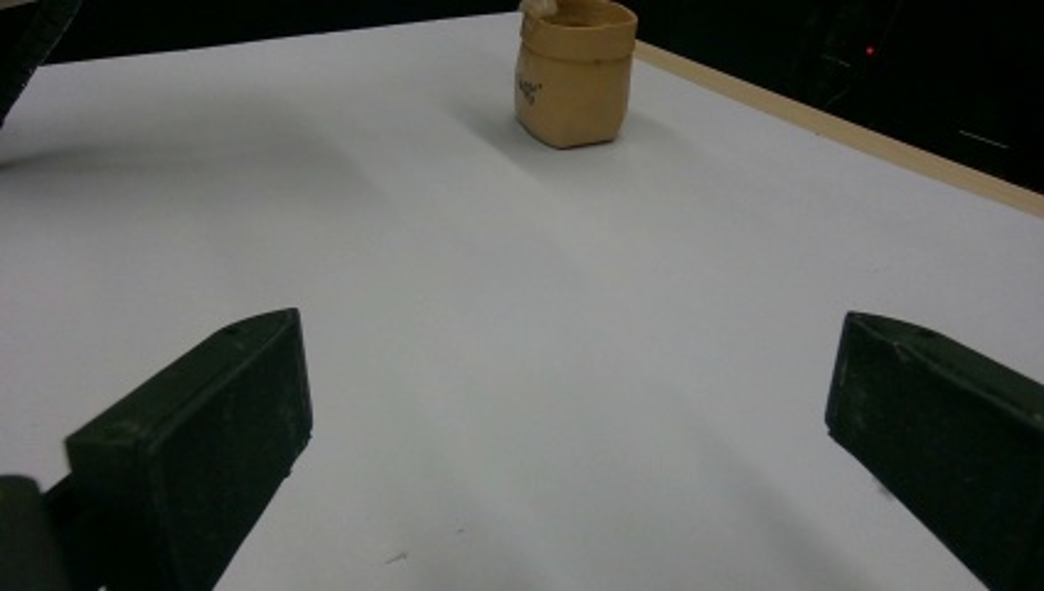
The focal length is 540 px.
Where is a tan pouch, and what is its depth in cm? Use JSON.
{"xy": [577, 43], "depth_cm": 31.0}
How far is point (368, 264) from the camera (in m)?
0.255
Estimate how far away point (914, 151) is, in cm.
42.2
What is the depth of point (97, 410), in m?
0.188
